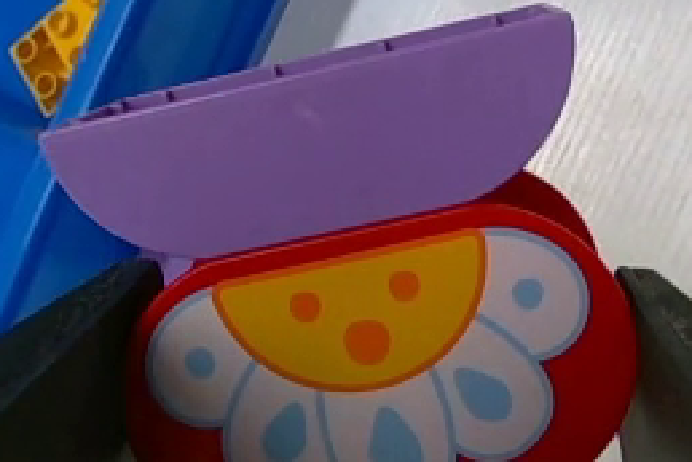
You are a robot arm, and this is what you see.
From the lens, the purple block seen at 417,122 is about 4.8 in away.
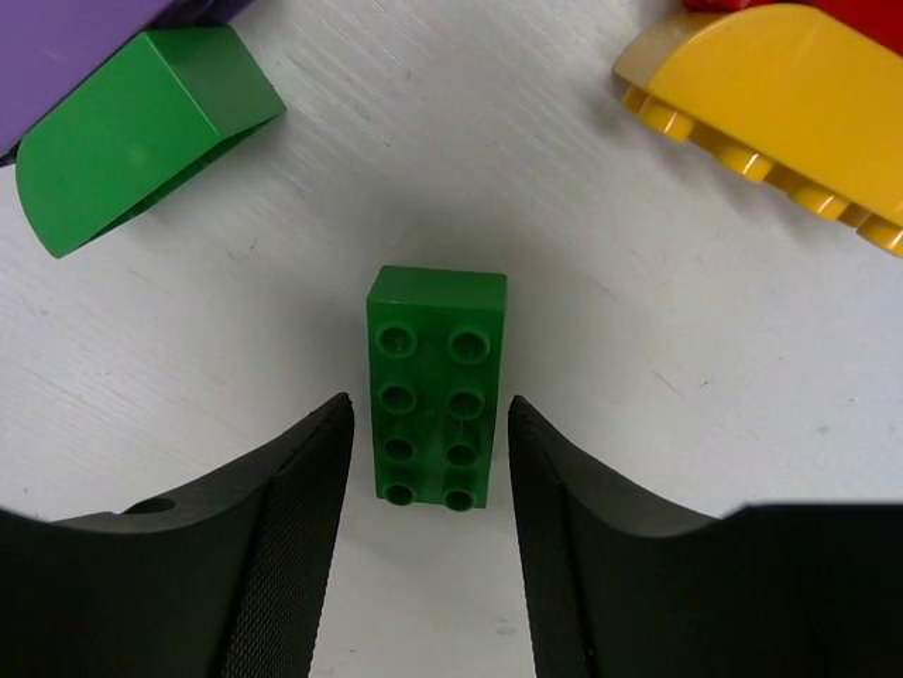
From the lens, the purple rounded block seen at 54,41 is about 3.5 in away.
